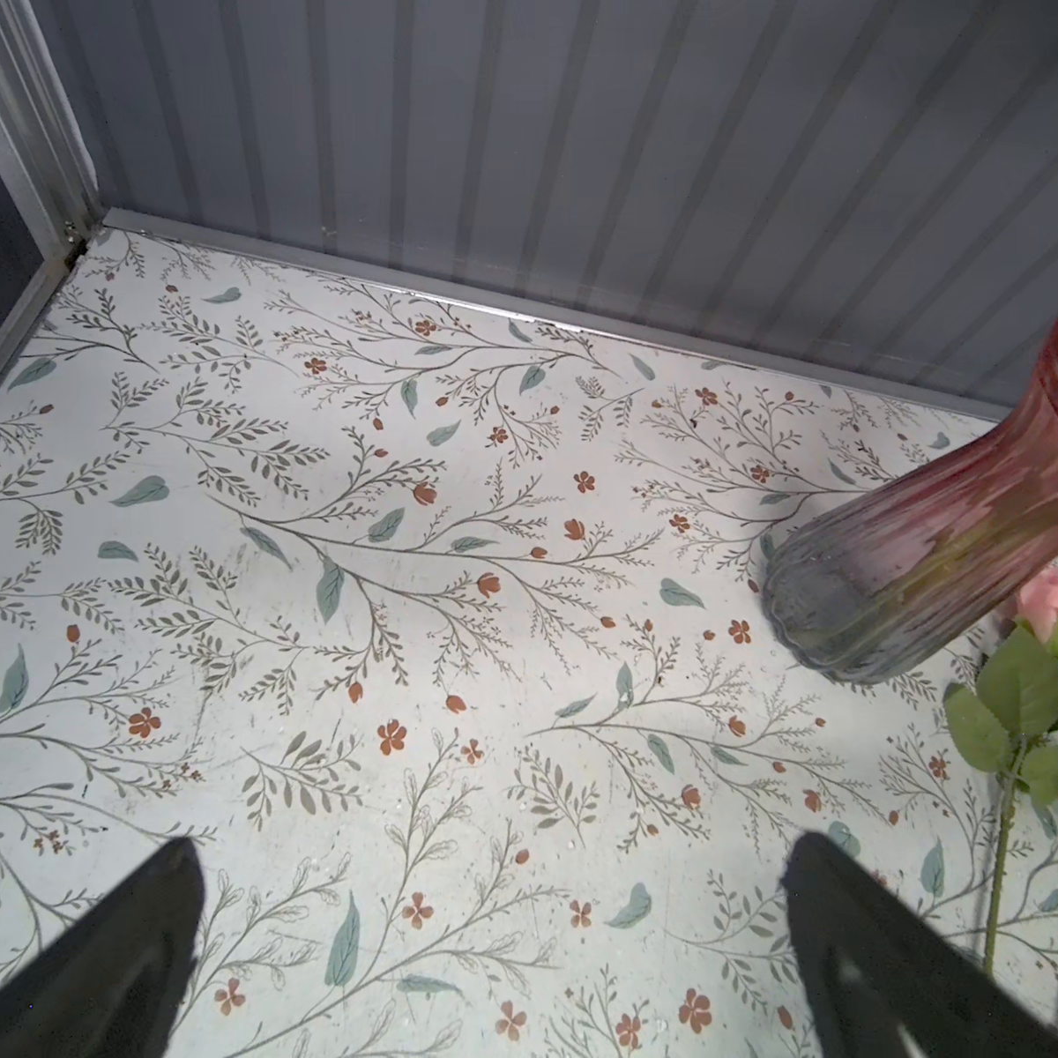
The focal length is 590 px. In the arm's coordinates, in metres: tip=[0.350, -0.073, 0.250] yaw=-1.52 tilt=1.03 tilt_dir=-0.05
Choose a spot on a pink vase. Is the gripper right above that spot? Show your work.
Pink vase: pixel (907, 563)
Spot straight below the gripper: (409, 909)
Error right in the picture ≈ 0.249 m
Error up in the picture ≈ 0.143 m
Picture right, in the arm's axes = (cos(yaw), sin(yaw)) = (cos(-1.52), sin(-1.52)) = (0.051, -0.999)
Picture up, in the arm's axes = (-sin(yaw), cos(yaw)) = (0.999, 0.051)
Move = error right * picture right + error up * picture up = 0.249 * (0.051, -0.999) + 0.143 * (0.999, 0.051) = (0.156, -0.241) m
Target = tip + move = (0.350, -0.073) + (0.156, -0.241) = (0.506, -0.314) m
Distance to move = sqrt(0.156^2 + (-0.241)^2) = 0.287 m
Lined up (within 0.02 m)? 0.287 >= 0.02, so no
